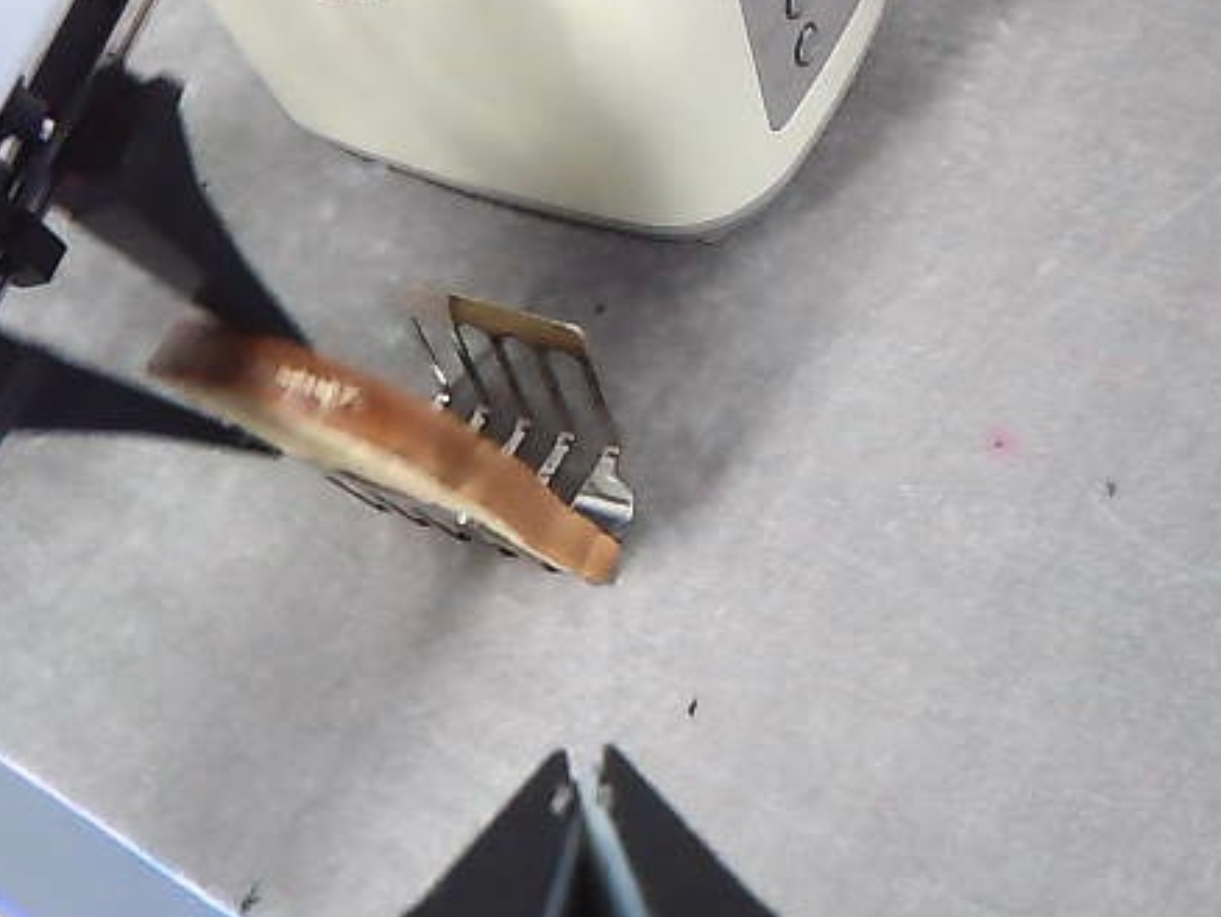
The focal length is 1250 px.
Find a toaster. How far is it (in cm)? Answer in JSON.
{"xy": [609, 48], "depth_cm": 38.2}
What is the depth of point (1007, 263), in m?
0.437
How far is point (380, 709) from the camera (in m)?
0.438
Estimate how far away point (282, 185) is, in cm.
55.8
